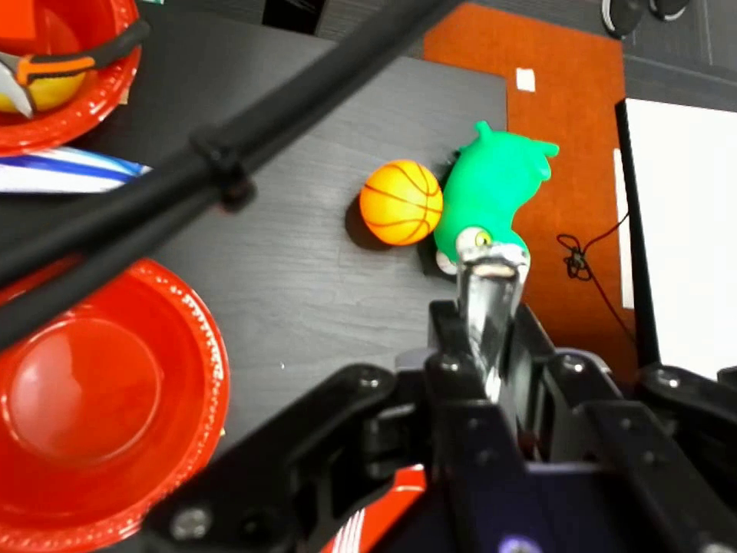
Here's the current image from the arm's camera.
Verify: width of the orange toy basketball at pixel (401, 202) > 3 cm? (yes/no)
Yes
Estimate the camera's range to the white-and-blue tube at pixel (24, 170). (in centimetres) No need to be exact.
Roughly 35 cm
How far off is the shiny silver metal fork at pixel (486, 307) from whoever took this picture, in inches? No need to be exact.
Roughly 6 in
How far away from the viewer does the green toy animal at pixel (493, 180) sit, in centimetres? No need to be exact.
Roughly 44 cm
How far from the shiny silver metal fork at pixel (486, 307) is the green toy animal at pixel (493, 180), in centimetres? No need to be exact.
Roughly 30 cm
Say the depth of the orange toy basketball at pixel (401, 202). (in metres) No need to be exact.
Roughly 0.41 m
